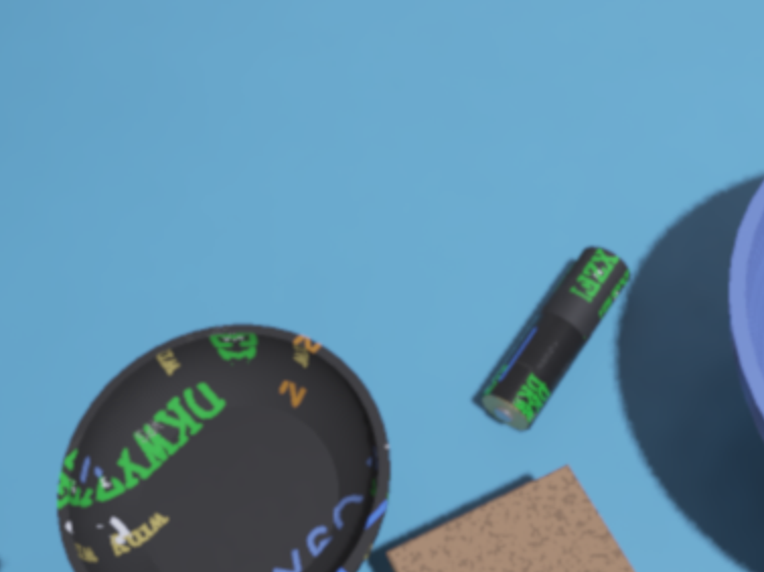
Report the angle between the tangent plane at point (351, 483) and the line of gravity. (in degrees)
Approximately 50 deg.
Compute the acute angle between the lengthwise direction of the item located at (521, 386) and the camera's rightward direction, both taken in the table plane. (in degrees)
Approximately 55 deg.
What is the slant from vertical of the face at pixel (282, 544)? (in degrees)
Approximately 90 deg.
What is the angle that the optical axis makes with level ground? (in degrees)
Approximately 58 deg.
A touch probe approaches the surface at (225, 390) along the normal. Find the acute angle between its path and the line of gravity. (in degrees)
Approximately 39 deg.
